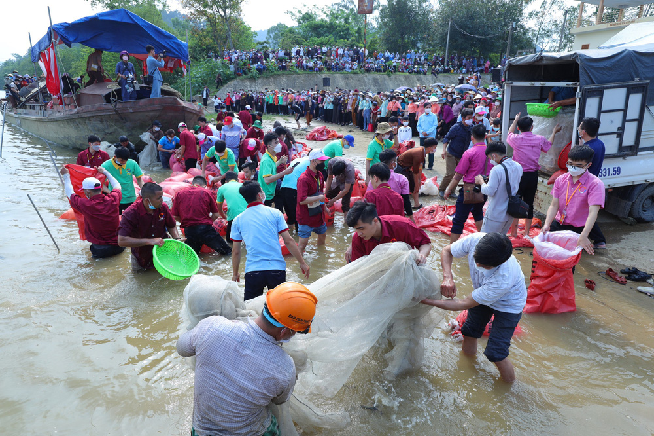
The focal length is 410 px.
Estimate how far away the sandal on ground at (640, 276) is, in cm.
473.8
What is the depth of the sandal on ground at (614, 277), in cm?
478.1
